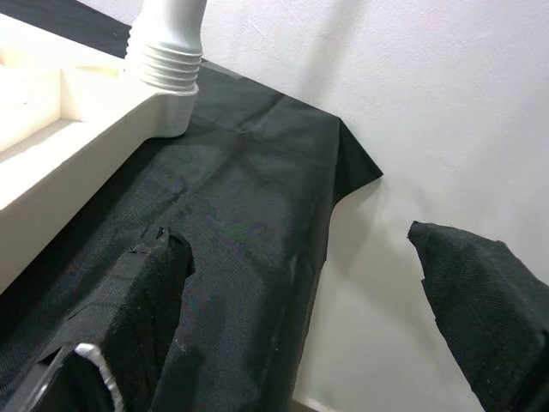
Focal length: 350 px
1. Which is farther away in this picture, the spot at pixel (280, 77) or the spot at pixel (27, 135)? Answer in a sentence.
That's the spot at pixel (280, 77).
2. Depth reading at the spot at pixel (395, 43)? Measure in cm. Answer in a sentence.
It's about 47.2 cm away.
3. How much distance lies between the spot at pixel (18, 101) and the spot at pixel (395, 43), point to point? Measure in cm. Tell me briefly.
roughly 44.0 cm
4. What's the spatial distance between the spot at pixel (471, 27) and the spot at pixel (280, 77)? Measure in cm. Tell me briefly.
About 25.8 cm.
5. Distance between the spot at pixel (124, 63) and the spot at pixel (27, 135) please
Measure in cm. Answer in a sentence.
That's roughly 9.1 cm.
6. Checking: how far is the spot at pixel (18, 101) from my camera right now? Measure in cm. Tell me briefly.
20.3 cm, roughly.
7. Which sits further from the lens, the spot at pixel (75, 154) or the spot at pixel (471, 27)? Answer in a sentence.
That's the spot at pixel (471, 27).
